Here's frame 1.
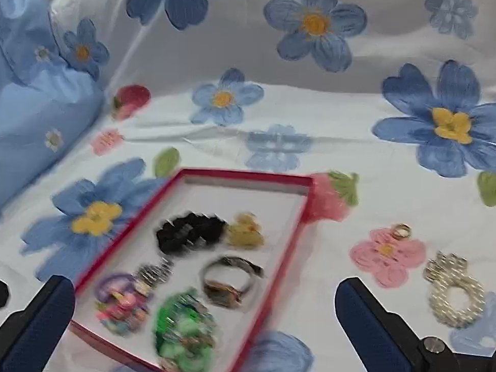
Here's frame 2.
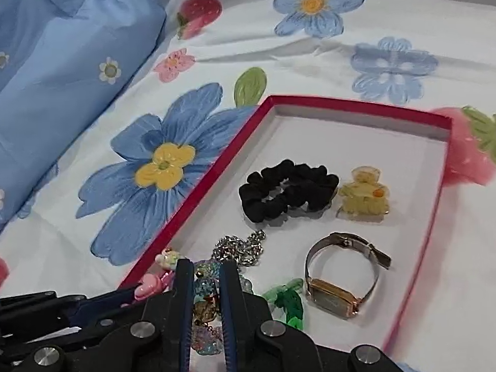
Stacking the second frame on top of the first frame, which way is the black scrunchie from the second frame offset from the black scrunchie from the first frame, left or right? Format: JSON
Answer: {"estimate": "right"}
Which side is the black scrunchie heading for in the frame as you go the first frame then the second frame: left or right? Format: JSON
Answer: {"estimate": "right"}
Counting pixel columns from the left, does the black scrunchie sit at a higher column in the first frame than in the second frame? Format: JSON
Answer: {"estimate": "no"}
